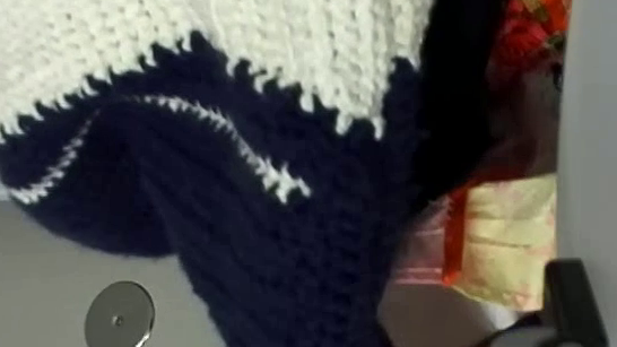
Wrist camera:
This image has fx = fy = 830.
What's the camera's distance to the spot at (433, 205)? In centimetres, please.
32.0 cm
What is the depth value of the spot at (613, 114)? In centimetres, please.
16.4 cm
How far does the camera sit from the spot at (312, 70)? In centimetres, please.
25.1 cm
Compare the depth of the spot at (244, 275) and the spot at (62, 194). Which is farther?
The spot at (62, 194)
